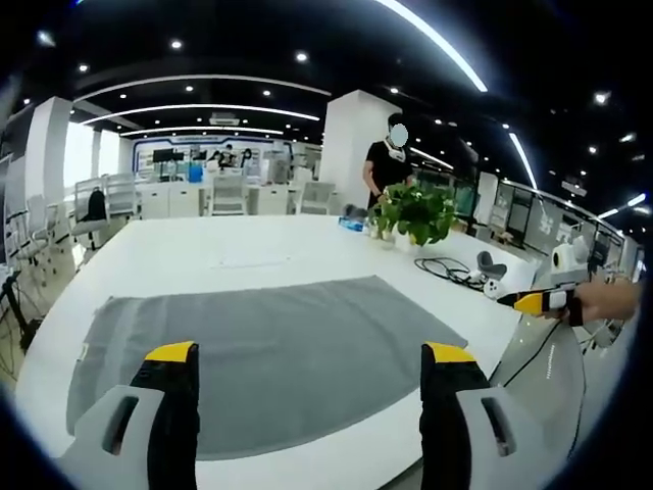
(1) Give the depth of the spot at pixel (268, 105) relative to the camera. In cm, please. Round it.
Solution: 441 cm
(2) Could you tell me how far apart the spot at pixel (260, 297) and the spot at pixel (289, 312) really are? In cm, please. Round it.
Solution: 8 cm
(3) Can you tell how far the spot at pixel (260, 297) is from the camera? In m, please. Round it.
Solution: 0.45 m
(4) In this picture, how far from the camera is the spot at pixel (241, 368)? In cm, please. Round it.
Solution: 26 cm
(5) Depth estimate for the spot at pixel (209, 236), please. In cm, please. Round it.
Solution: 76 cm
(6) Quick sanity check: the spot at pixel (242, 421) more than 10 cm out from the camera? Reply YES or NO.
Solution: YES
